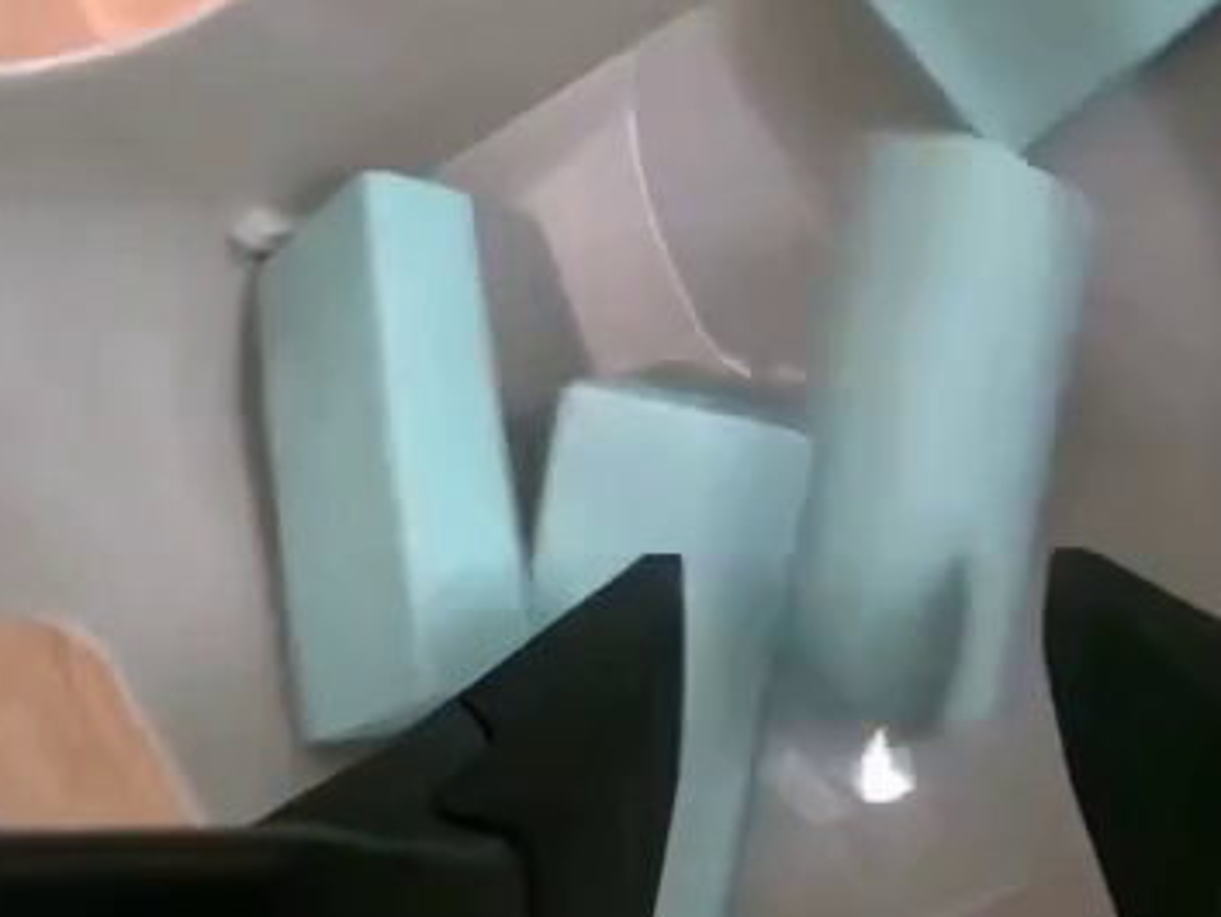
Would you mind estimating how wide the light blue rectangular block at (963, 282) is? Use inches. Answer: 1.0in
